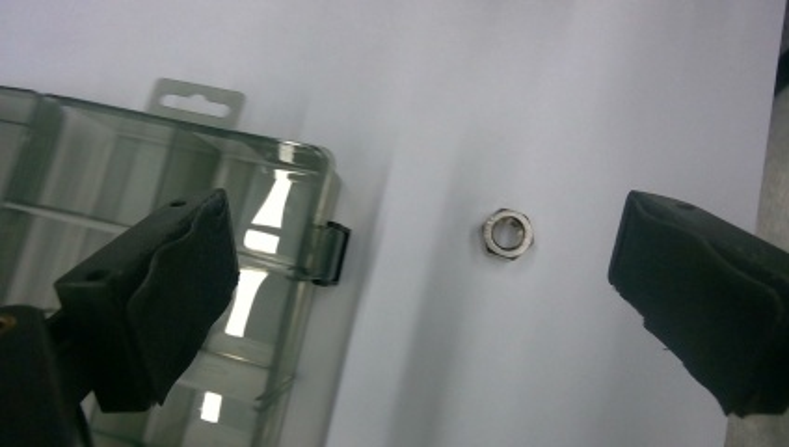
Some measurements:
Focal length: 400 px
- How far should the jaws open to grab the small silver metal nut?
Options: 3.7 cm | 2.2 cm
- 2.2 cm
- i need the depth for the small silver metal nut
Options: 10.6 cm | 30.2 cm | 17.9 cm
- 17.9 cm
